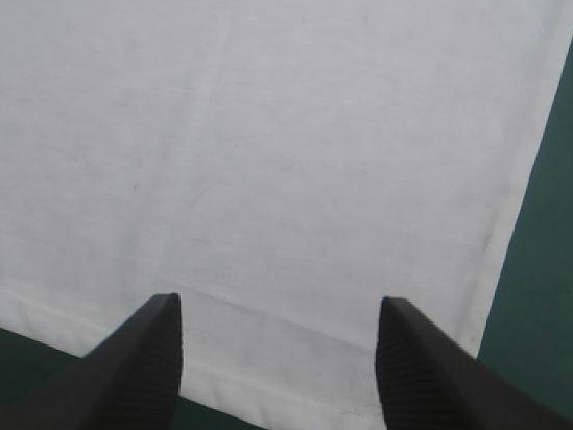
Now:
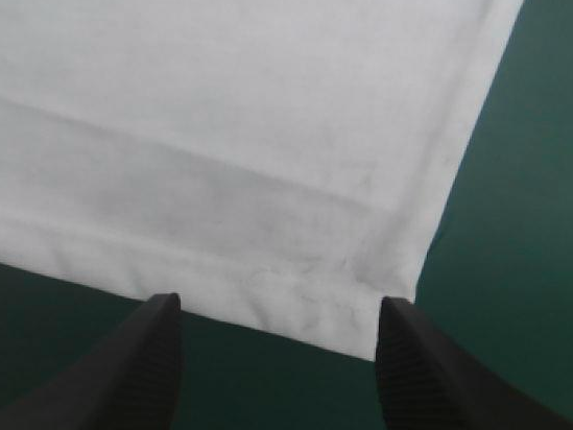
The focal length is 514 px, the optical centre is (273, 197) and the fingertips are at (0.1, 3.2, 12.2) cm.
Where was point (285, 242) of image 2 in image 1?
[363, 392]
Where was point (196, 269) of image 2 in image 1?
[303, 409]
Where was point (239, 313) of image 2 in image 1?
out of view
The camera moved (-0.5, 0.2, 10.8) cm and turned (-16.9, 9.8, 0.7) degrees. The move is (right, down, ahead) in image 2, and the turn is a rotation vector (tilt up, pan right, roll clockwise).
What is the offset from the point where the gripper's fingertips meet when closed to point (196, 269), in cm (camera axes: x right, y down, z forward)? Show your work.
In image 1: (303, 409)
Lens distortion: small, but the shift is too small to rely on once the turn is undone
Depth by eye ≈ 17.4 cm
Right of the camera = (x - centre x) × depth / focal length = (196 - 273) × 17.4 / 514 = -2.6 cm
Down from the camera = (y - centre y) × depth / focal length = (269 - 197) × 17.4 / 514 = 2.4 cm
Offset = (right, down, depth) - fingertips = (-2.6, 2.4, 17.4) - (0.1, 3.2, 12.2) = (-2.7, -0.8, 5.2) cm
Between the fingers? no
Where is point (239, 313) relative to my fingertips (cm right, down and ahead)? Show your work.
In image 1: out of view, so can't triangulate
Depth by eye ≈ 17.8 cm
Right of the camera = (x - centre x) × depth / focal length = (239 - 273) × 17.8 / 514 = -1.2 cm
Down from the camera = (y - centre y) × depth / focal length = (313 - 197) × 17.8 / 514 = 4.0 cm
Offset = (right, down, depth) - fingertips = (-1.2, 4.0, 17.8) - (0.1, 3.2, 12.2) = (-1.3, 0.8, 5.6) cm
Between the fingers? no
